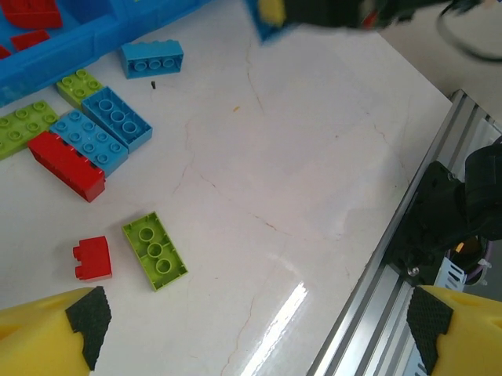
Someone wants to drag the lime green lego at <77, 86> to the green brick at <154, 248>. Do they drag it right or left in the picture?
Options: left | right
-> right
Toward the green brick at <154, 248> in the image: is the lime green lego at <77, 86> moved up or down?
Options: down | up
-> down
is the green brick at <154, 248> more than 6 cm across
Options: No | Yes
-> No
